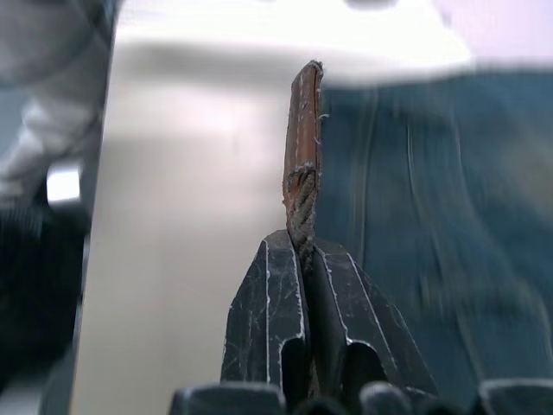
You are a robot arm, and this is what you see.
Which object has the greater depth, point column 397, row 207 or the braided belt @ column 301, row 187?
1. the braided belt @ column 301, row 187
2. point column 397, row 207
2.

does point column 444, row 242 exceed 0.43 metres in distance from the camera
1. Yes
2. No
2.

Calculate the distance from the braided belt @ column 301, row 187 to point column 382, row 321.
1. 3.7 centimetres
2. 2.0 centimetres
1.

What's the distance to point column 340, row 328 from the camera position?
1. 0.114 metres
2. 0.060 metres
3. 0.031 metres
2.

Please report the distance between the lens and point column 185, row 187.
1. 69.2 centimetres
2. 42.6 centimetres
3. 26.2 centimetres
3.

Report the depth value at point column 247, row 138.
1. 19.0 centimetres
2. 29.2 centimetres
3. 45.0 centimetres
2.

